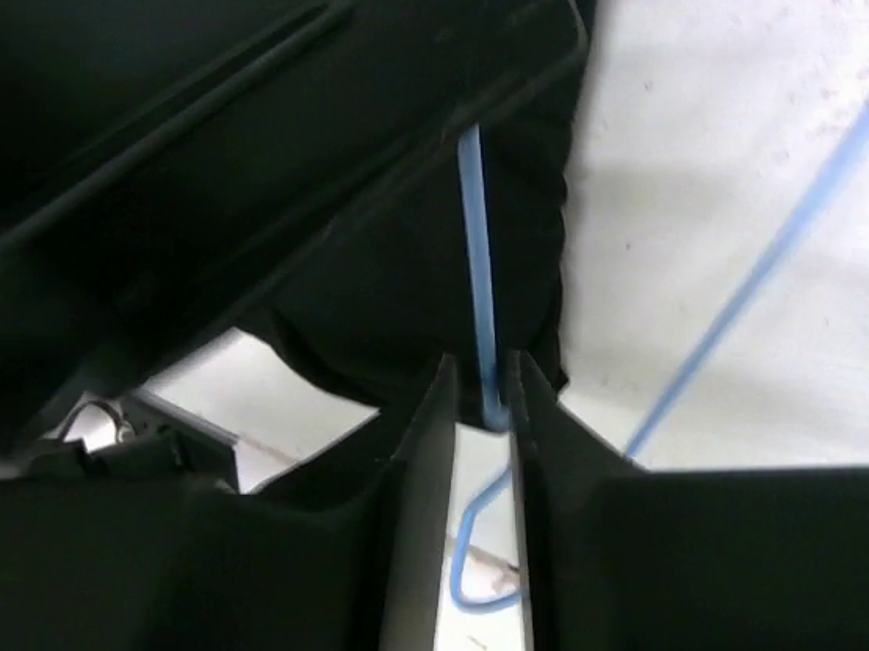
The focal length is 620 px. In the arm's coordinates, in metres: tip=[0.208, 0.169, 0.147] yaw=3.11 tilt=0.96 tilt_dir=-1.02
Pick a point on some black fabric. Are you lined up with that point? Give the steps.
Black fabric: pixel (378, 304)
Where the gripper would land if lowered vertically: (685, 302)
Gap right in the picture ≈ -0.159 m
Gap up in the picture ≈ -0.011 m
Picture right, in the arm's axes = (cos(yaw), sin(yaw)) = (cos(3.11), sin(3.11)) = (-1.000, 0.032)
Picture up, in the arm's axes = (-sin(yaw), cos(yaw)) = (-0.032, -1.000)
Move = gap right × picture right + gap up × picture up = -0.159 × (-1.000, 0.032) + (-0.011) × (-0.032, -1.000) = (0.159, 0.006) m
Target = tip + move = (0.208, 0.169) + (0.159, 0.006) = (0.367, 0.175) m
Length of the move = √(0.159² + 0.006²) = 0.159 m
Lined up (within 0.02 m)? 0.159 ≥ 0.02, so no
